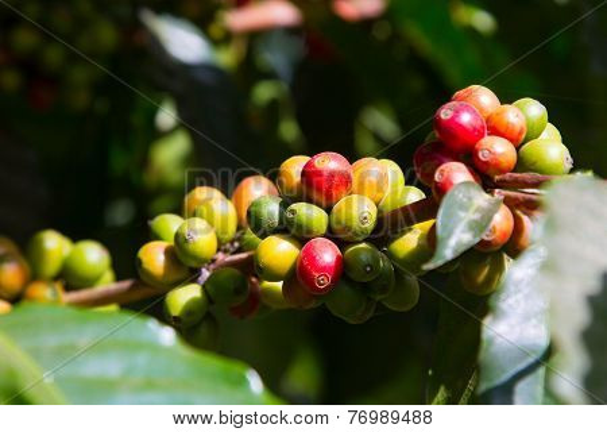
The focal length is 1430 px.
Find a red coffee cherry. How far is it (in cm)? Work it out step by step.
Position in the image: (320, 266)
Edges: (316, 293), (323, 238)
Apparent size = √((323 − 316)² + (293 − 238)²) = 55 px
Real size ≈ 1.5 cm
Distance = focal length × real size ÷ apparent size = 1430 × 1.5 ÷ 55 = 39.0 cm
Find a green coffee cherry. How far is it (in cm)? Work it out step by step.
Position in the image: (544, 158)
Edges: (518, 157), (572, 159)
Apparent size = √((572 − 518)² + (159 − 157)²) = 54 px
Real size ≈ 1.4 cm
Distance = focal length × real size ÷ apparent size = 1430 × 1.4 ÷ 54 = 37.1 cm
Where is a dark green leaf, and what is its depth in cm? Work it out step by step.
Position in the image: (515, 335)
Edges: (505, 401), (530, 249)
Apparent size = √((530 − 505)² + (401 − 249)²) = 154 px
Real size ≈ 3.8 cm
Distance = focal length × real size ÷ apparent size = 1430 × 3.8 ÷ 154 = 35.3 cm
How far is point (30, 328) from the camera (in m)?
0.378
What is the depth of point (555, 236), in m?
0.332
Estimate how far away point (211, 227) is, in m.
0.417
